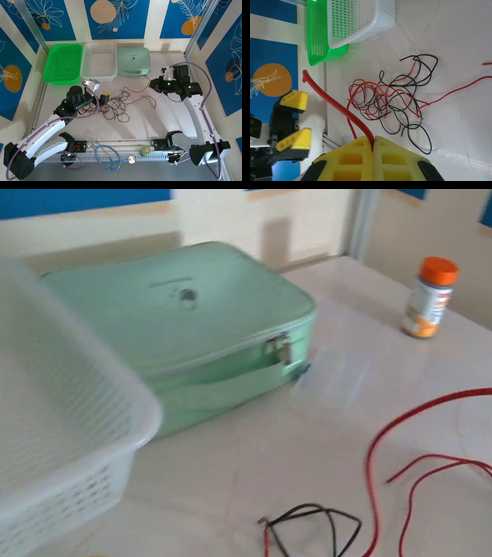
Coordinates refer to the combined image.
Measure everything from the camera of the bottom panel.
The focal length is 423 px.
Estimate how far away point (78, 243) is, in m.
0.52
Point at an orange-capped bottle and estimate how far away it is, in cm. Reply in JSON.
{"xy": [431, 296], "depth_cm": 58.9}
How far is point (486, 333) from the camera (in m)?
0.68
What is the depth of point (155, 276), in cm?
47.9
